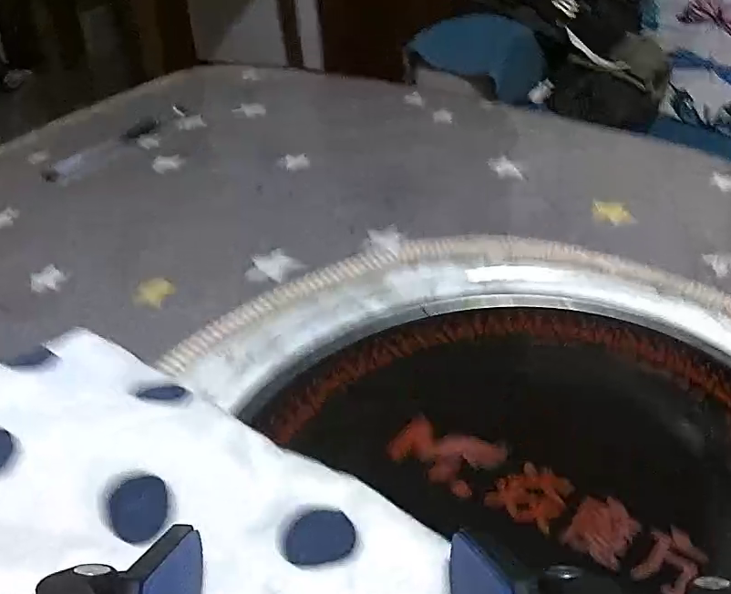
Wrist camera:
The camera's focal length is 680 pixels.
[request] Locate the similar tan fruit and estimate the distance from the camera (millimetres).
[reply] similar tan fruit not visible
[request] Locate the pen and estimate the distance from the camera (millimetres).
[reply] (116, 147), 501 millimeters
